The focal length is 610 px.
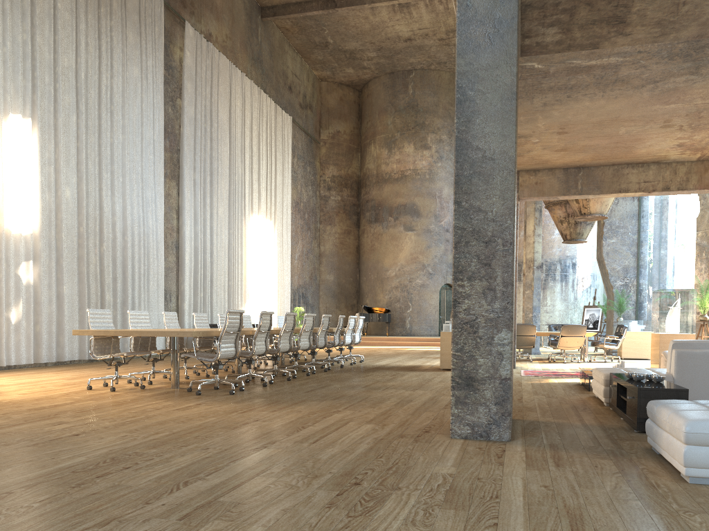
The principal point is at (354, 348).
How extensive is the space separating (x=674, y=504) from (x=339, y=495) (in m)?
1.63

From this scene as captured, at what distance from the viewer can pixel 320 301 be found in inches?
1074

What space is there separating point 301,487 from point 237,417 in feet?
8.12

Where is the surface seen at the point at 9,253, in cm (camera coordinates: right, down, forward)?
(-591, -162, 1042)

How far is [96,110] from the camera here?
12485 millimetres

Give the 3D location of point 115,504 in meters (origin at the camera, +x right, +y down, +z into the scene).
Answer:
(-1.13, 0.74, 2.87)

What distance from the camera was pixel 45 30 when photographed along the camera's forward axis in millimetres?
11161

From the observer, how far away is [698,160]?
431 inches

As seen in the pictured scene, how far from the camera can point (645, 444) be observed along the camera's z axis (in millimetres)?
4444

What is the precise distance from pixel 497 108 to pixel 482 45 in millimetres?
472

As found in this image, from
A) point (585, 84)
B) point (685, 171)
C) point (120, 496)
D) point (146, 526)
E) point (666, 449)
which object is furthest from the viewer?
point (685, 171)

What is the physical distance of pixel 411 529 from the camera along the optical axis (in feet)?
8.37

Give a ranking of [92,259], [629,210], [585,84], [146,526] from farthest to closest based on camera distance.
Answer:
[629,210] → [92,259] → [585,84] → [146,526]

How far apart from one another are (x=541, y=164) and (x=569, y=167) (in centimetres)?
65

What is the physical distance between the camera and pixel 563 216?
20.0 m

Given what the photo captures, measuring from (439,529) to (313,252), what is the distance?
2436cm

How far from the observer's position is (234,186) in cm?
1851

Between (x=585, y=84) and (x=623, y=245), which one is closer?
(x=585, y=84)

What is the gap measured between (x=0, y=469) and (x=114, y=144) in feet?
36.8

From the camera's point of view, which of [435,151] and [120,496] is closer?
[120,496]

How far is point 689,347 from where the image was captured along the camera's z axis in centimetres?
638

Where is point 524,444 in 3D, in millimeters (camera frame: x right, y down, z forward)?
(1224, 701, 4381)

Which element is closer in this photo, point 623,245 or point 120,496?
point 120,496
